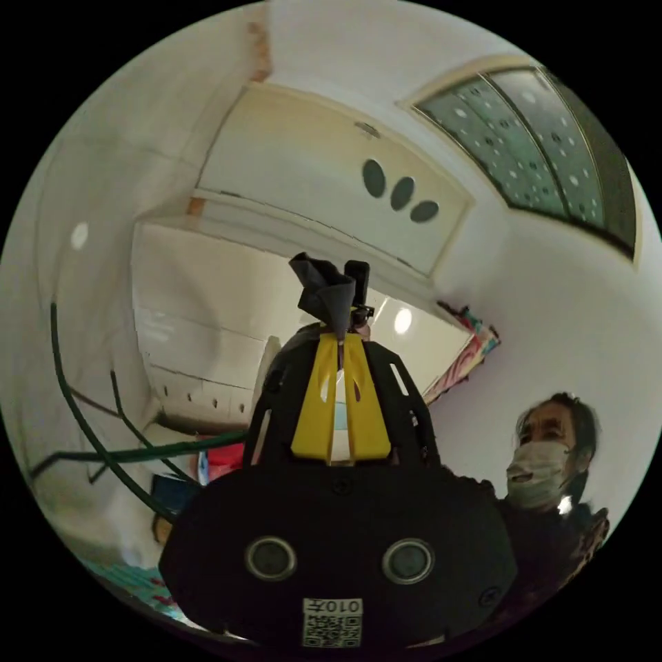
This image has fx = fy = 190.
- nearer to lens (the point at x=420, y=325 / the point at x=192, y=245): The point at x=192, y=245
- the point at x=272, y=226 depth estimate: 999 millimetres
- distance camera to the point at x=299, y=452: 60 millimetres
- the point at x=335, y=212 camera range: 1069 millimetres
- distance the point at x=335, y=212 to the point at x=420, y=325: 863 millimetres
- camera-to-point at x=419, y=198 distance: 1112 millimetres
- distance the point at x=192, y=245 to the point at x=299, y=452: 728 millimetres
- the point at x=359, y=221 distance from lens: 1141 millimetres
